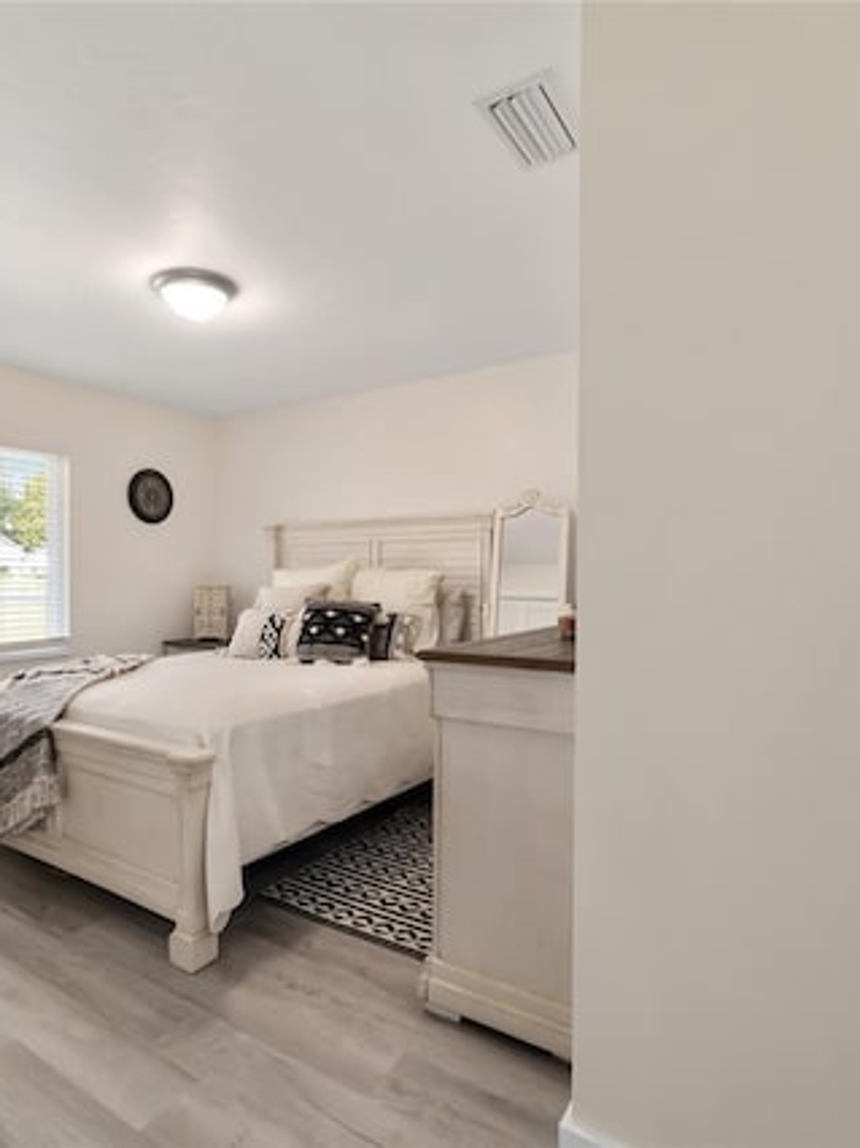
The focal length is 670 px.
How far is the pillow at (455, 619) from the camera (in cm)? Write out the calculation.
Endpoints: (455, 585), (455, 644)
Actual span ~ 33.5 cm
Span in pixels = 644 - 585 = 59 px
Depth = focal length * actual span / span in pixels = 670 * 33.5 / 59 = 380.4 cm
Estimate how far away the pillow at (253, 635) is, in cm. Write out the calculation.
Endpoints: (232, 633), (285, 632)
Actual span ~ 29.4 cm
Span in pixels = sqrt((285 - 232)**2 + (633 - 632)**2) = 53 px
Depth = focal length * actual span / span in pixels = 670 * 29.4 / 53 = 371.7 cm
